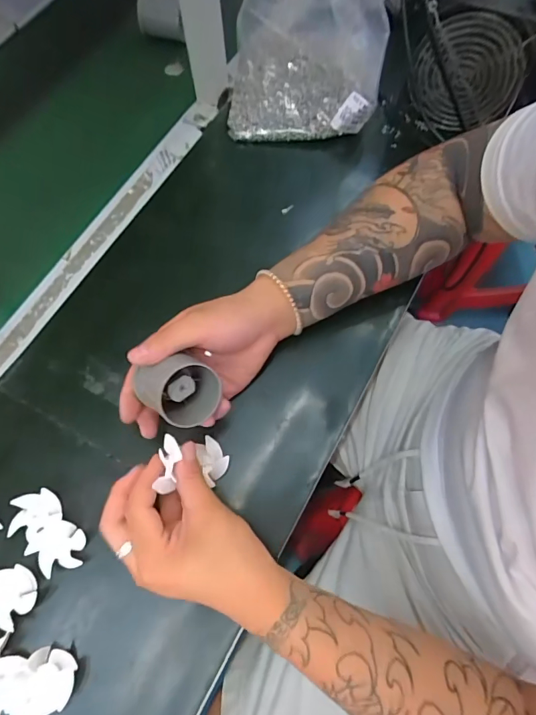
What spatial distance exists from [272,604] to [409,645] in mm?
111

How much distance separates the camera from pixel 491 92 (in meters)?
0.468

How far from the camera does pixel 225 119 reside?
0.528 m

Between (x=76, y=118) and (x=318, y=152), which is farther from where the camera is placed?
(x=76, y=118)

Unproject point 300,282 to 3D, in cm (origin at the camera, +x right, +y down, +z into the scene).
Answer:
(2.9, -6.4, 37.4)

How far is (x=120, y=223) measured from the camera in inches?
18.51

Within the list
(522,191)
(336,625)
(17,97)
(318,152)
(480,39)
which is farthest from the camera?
(17,97)

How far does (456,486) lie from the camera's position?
40.1 centimetres

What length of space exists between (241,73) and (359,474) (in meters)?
0.530

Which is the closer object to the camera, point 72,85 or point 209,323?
point 209,323

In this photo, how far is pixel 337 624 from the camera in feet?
0.969

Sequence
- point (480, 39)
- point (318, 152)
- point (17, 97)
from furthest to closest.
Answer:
point (17, 97), point (318, 152), point (480, 39)

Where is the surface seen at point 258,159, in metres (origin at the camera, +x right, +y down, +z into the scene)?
(-0.011, -0.232, 0.513)

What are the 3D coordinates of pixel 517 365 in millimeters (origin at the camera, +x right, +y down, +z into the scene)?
(176, 6, 300)

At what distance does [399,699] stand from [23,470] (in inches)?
13.68

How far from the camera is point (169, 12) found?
1.810 feet

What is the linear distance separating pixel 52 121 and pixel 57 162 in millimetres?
50

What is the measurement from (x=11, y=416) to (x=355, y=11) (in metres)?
0.533

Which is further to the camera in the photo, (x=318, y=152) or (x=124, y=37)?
(x=124, y=37)

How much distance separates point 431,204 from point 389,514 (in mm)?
329

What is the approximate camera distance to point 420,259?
39.5cm

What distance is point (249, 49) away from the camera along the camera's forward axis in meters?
0.547

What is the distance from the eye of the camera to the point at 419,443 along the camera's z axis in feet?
1.480
